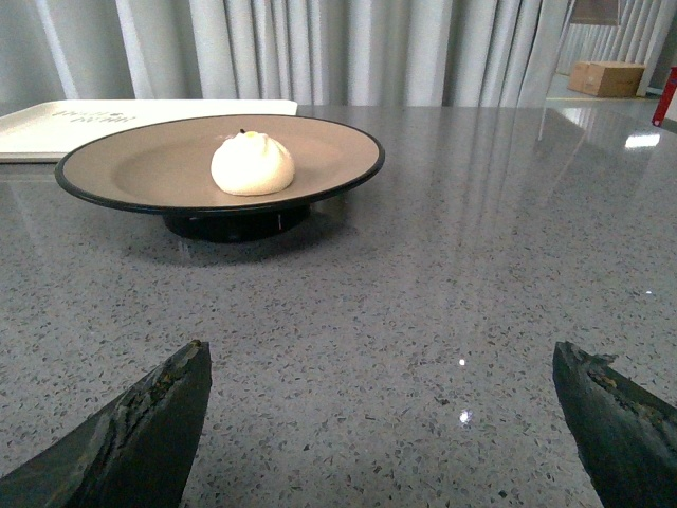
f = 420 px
The z-distance from the camera to the point at (250, 247) is 28.4 cm.
In camera coordinates, the point at (337, 140) has a depth of 35.9 cm.
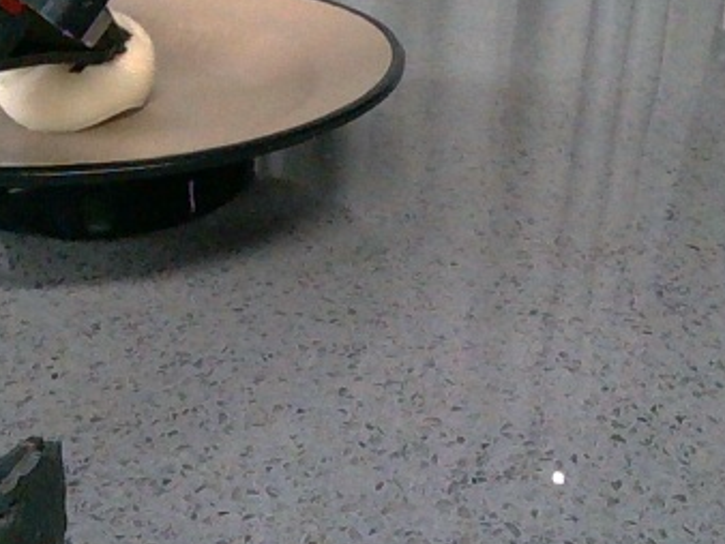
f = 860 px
The z-distance from the camera to the point at (565, 204) is 31.8 cm.
In camera coordinates, the point at (616, 213) has a depth of 31.2 cm.
